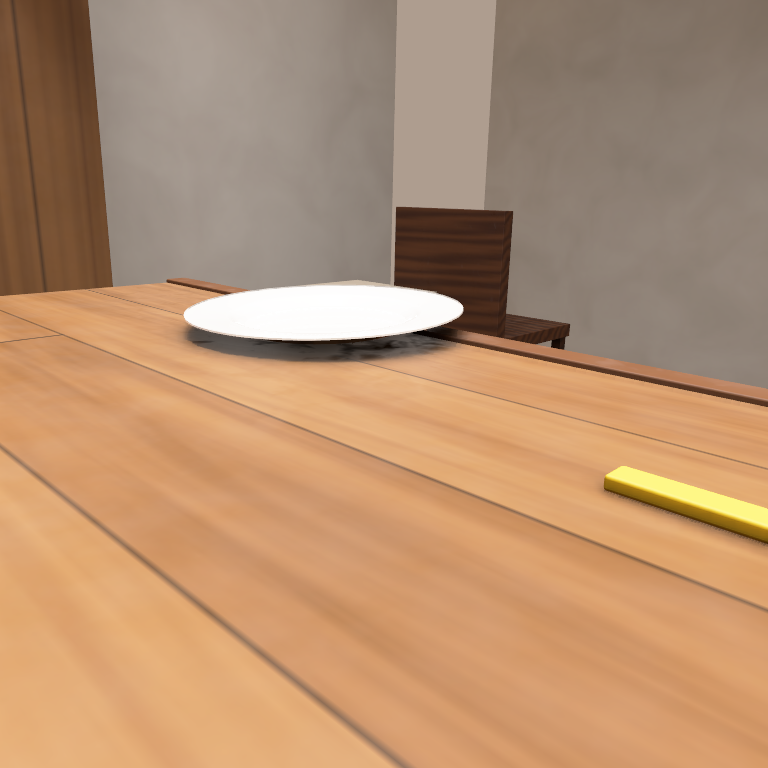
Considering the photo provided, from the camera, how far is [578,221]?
13.316 ft

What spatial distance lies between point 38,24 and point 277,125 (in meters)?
1.423

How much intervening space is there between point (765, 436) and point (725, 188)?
3.597 meters

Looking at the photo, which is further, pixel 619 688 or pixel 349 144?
pixel 349 144

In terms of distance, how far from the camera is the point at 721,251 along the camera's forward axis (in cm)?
353.1

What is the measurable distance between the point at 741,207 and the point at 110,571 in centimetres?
384.3

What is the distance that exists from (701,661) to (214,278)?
107.77 inches

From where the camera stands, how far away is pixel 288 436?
1.189 ft

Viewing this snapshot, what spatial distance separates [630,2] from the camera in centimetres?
362.6

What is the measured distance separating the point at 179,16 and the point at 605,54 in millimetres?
2430

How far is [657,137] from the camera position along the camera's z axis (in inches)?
143.84

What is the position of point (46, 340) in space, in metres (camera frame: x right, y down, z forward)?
(-0.287, -0.037, 0.576)

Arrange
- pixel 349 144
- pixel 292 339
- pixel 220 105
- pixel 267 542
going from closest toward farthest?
pixel 267 542, pixel 292 339, pixel 220 105, pixel 349 144

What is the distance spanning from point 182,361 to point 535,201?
4.040 metres

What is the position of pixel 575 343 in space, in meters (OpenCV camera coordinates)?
(1.194, -0.252, 4.218)

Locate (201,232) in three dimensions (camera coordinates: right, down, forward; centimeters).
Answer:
(-72.3, -60.0, 268.1)

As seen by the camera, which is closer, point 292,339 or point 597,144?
point 292,339

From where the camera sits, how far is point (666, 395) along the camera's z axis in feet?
1.490

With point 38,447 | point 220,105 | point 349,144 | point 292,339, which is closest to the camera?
point 38,447

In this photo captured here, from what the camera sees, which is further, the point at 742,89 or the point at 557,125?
the point at 557,125

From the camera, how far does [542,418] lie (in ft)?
1.317

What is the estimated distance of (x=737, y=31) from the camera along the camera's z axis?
10.833 feet

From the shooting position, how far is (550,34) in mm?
3972
